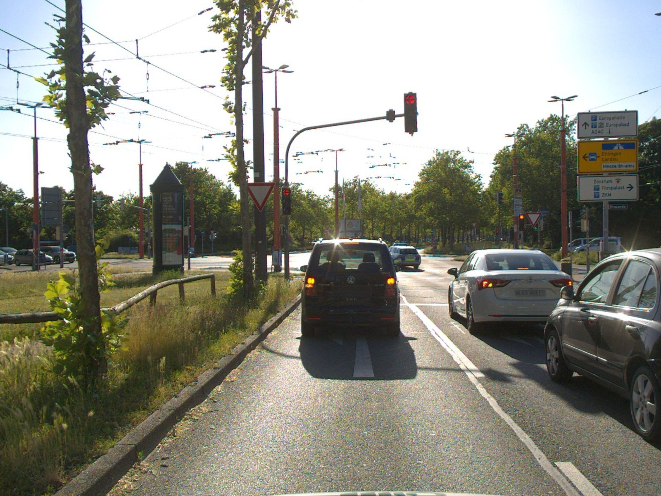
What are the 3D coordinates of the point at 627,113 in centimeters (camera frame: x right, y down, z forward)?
(1122, -484, 2476)

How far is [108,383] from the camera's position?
6.46 metres

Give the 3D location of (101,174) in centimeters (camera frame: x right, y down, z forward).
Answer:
(-227, -70, 671)

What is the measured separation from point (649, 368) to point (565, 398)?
149cm

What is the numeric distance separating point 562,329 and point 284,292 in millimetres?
10082

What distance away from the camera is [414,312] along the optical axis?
15.4 m

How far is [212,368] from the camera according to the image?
25.4 ft

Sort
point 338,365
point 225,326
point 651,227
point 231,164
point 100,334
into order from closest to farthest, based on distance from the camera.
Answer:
point 100,334
point 338,365
point 225,326
point 231,164
point 651,227

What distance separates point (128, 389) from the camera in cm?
640

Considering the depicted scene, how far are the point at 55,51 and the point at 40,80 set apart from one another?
0.36 metres

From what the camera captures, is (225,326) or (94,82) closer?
(94,82)

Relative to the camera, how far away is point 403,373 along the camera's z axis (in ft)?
26.6

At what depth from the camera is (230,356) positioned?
859cm

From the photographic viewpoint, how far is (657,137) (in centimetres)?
7014

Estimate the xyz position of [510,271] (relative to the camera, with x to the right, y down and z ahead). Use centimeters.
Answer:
(308, 38, 1126)

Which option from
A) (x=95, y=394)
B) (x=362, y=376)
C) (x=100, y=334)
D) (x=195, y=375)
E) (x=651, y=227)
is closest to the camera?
(x=95, y=394)

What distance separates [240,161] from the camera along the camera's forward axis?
50.7 ft

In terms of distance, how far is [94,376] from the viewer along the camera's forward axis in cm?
659

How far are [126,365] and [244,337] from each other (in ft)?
9.30

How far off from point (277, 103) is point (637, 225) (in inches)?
1920

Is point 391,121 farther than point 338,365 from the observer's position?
Yes

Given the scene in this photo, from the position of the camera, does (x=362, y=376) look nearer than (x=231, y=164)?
Yes

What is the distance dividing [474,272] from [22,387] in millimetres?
8453
